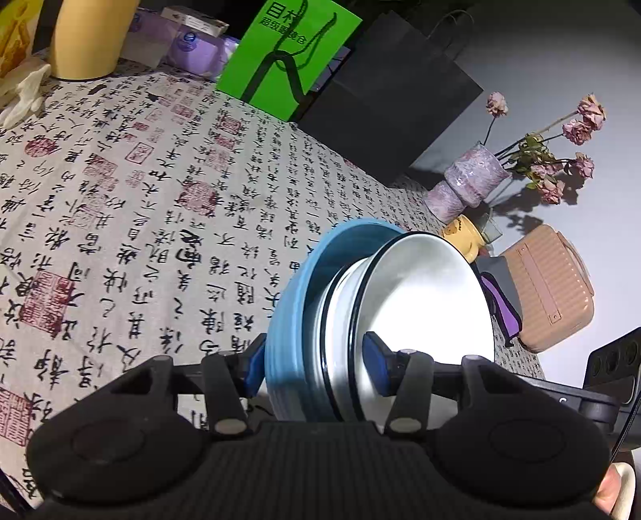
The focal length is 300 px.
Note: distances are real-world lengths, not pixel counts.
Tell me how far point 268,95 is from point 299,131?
0.10 m

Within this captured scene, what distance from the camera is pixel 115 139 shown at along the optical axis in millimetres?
285

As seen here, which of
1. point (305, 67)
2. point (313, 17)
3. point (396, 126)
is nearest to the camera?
point (313, 17)

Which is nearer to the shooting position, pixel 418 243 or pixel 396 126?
pixel 418 243

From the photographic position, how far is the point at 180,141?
35.4 centimetres

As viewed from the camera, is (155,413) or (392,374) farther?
(392,374)

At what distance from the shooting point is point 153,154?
310mm

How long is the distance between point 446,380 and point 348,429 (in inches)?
2.15

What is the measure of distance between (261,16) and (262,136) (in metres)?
0.26

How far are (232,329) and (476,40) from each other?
2160 millimetres

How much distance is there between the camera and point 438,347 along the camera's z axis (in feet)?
0.60

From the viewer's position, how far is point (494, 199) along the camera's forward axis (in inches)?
41.03

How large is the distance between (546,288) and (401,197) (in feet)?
1.57

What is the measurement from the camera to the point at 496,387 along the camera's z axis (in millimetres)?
78

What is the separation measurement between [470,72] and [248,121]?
159.8 centimetres

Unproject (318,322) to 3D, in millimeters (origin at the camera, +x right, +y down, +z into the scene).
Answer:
(0, 25, 132)

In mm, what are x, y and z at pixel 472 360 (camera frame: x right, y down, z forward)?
(56, 35, 96)

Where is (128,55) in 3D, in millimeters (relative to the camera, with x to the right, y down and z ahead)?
(-368, -407, 379)

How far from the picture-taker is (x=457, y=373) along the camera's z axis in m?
0.10

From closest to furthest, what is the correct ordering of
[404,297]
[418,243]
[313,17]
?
1. [418,243]
2. [404,297]
3. [313,17]

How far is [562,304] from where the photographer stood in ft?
1.91

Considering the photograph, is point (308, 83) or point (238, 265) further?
point (308, 83)

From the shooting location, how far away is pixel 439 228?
0.77 meters
